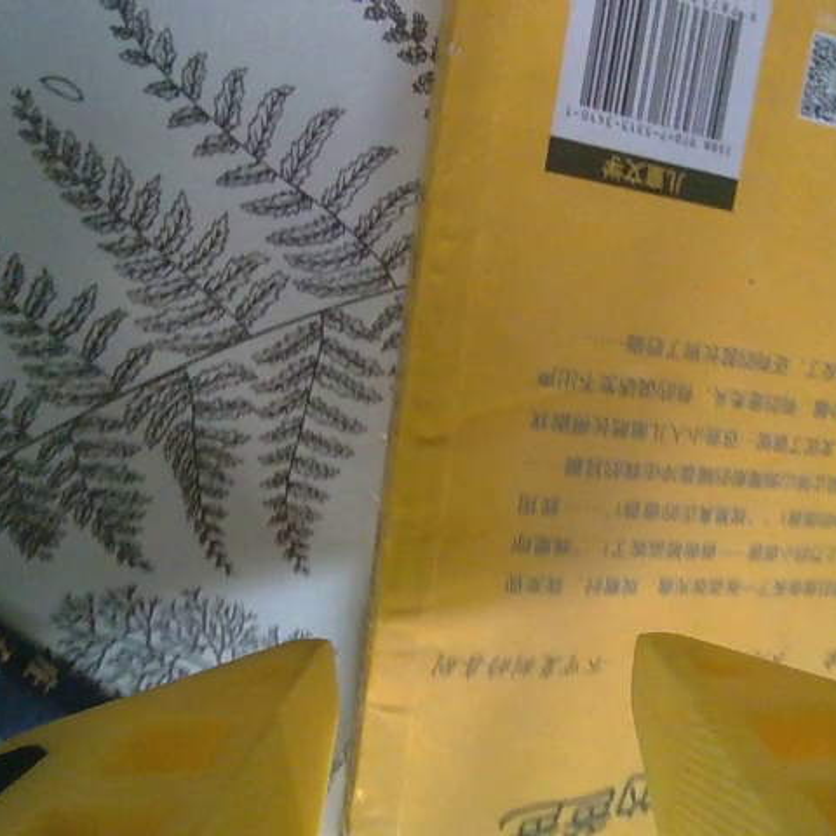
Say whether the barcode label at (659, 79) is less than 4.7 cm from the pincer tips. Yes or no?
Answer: No
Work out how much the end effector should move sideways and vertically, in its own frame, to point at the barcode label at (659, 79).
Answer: 2.8 cm to the right, 7.4 cm up
